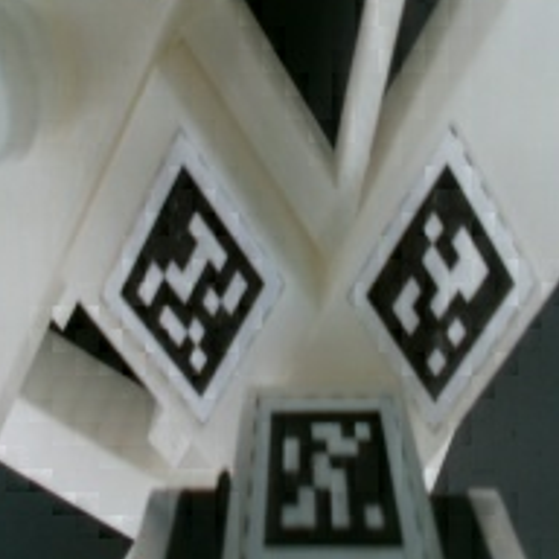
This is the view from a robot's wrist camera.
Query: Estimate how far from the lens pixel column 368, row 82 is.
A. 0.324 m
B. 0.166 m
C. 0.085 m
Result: C. 0.085 m
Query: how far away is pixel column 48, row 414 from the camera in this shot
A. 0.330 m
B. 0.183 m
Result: B. 0.183 m
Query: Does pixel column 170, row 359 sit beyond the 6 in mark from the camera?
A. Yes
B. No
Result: B. No
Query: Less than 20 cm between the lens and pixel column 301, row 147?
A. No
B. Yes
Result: B. Yes
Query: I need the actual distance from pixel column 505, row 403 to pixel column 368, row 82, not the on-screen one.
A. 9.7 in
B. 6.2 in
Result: B. 6.2 in
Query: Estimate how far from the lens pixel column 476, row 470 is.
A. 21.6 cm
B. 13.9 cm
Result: A. 21.6 cm
